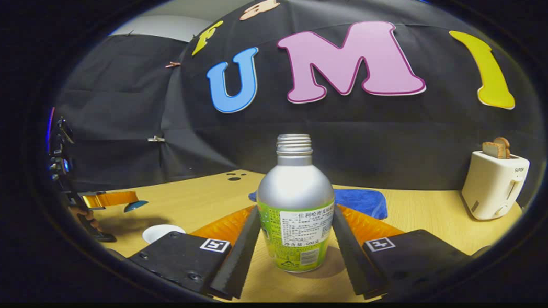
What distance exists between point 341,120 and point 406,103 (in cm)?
17.0

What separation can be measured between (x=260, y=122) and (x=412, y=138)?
44.8cm

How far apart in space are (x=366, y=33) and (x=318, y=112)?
270 mm

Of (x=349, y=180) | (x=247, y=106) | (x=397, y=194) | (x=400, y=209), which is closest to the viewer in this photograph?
(x=400, y=209)

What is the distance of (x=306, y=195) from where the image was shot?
105 mm

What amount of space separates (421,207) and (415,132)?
7.79 inches

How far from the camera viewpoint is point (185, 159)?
805 mm

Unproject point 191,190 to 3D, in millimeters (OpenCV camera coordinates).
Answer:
(-304, 150, 544)

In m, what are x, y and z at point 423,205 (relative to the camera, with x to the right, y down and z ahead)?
(0.331, 0.142, 0.246)

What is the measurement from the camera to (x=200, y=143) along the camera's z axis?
0.785m

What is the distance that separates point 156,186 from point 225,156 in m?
0.365

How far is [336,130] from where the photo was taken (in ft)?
1.298

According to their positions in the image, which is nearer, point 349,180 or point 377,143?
point 377,143

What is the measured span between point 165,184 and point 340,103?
746 millimetres

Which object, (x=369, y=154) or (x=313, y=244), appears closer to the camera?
(x=313, y=244)

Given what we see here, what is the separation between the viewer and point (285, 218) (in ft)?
0.346

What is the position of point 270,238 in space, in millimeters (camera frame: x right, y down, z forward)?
(-5, 79, 120)

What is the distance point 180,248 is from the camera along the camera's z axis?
2.65 inches

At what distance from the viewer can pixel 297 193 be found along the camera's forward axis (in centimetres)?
10.5

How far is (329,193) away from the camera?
0.112m

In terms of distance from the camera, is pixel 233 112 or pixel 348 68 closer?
pixel 348 68

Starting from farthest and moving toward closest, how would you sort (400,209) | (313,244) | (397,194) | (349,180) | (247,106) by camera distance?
(247,106) > (349,180) > (397,194) > (400,209) > (313,244)

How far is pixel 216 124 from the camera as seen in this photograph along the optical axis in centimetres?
66.0
